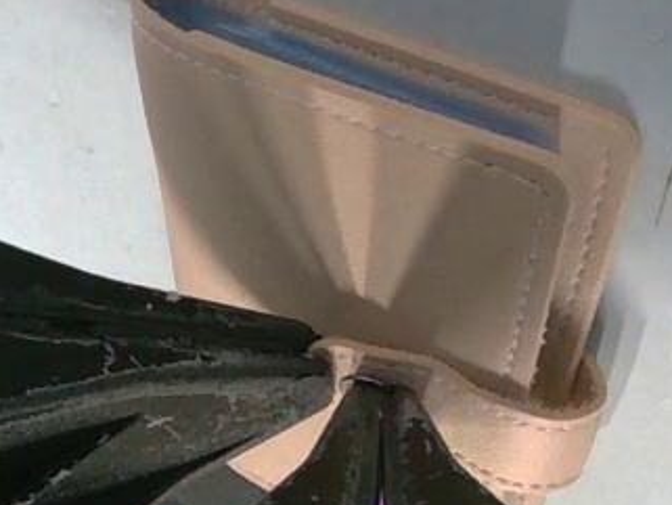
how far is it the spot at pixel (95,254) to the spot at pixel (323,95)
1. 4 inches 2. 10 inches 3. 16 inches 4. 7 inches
1
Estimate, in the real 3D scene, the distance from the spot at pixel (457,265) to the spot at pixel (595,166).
1 inch.
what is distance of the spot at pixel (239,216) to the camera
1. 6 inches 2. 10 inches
1
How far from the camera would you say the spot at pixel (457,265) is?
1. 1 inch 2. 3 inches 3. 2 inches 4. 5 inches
4
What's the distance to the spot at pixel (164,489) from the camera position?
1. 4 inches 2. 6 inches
2
